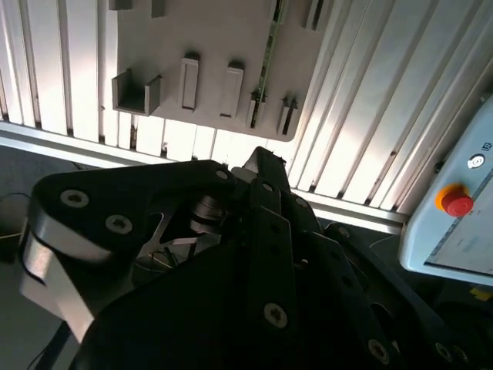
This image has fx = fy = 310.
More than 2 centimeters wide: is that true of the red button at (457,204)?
Yes
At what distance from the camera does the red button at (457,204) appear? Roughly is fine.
34 centimeters
